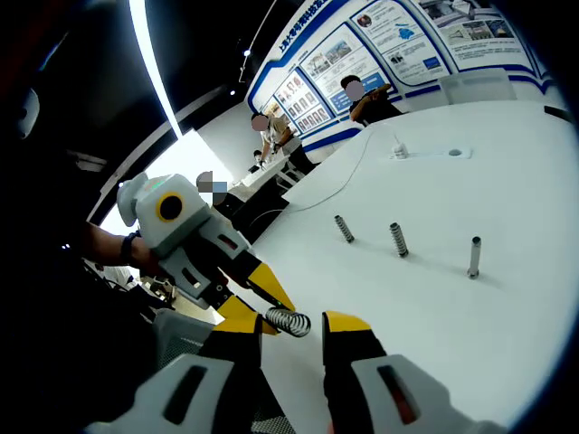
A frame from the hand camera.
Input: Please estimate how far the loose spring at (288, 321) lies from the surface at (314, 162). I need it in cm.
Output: 415.8 centimeters
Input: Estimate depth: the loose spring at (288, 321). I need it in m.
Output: 0.113 meters
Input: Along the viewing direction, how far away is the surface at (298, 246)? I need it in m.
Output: 0.449 meters
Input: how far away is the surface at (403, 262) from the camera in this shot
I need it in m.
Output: 0.234 meters
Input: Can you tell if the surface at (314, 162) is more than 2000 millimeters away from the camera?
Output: yes
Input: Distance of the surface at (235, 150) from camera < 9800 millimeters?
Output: yes
